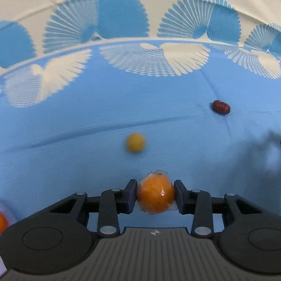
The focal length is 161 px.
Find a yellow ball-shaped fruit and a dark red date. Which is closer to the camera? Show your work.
Yellow ball-shaped fruit: pixel (135, 142), depth: about 21.2 cm
Dark red date: pixel (221, 107), depth: about 25.1 cm
Comparison: 21.2 < 25.1
Answer: yellow ball-shaped fruit
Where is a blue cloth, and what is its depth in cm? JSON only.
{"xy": [74, 120], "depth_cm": 24.1}
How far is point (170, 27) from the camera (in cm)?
34.0
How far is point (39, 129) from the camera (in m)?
0.230
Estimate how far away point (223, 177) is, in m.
0.207
